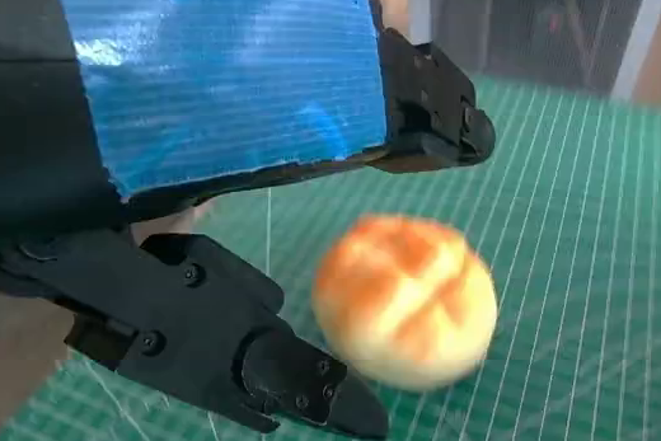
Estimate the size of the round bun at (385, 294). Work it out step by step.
Physical span ≈ 7.8 cm
Endpoints: (316, 274), (495, 328)
Span in pixels = √((495 - 316)² + (328 - 274)²) = 187 px
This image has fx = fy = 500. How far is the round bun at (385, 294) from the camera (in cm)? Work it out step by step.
Distance from the camera = focal length · physical span / span in pixels = 500 · 7.8 / 187 = 20.9 cm
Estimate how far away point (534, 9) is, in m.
1.32
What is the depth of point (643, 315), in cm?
23.7
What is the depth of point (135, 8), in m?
0.06
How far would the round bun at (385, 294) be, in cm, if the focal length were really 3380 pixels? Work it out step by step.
Distance from the camera = focal length · physical span / span in pixels = 3380 · 7.8 / 187 = 141.0 cm
